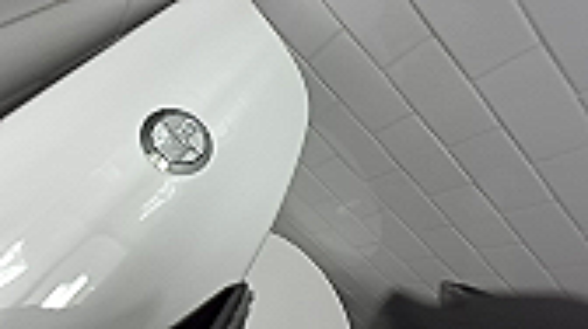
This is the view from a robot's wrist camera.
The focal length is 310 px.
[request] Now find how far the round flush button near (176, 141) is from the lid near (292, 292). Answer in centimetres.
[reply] I'd say 54.8 centimetres.
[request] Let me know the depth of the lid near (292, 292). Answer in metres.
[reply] Depth: 0.708 metres.
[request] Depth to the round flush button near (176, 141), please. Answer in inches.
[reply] Its depth is about 10.1 inches.
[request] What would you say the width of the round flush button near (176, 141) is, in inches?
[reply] Maybe 2.2 inches.
